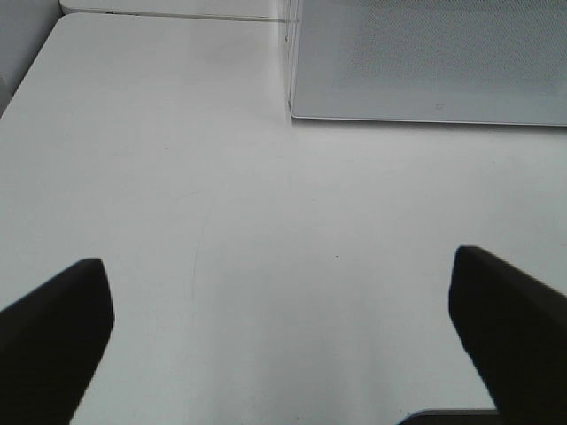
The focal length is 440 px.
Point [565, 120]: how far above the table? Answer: Its height is 26 mm.
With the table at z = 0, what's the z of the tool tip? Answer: The tips are 250 mm up.
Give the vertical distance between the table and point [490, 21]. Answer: Its height is 147 mm.
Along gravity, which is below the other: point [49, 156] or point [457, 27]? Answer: Point [49, 156] is lower.
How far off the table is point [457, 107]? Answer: It's 39 mm up.
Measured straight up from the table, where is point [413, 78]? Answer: Its height is 77 mm.
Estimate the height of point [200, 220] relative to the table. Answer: Its height is 0 mm.
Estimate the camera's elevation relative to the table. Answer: The camera is at 363 mm.
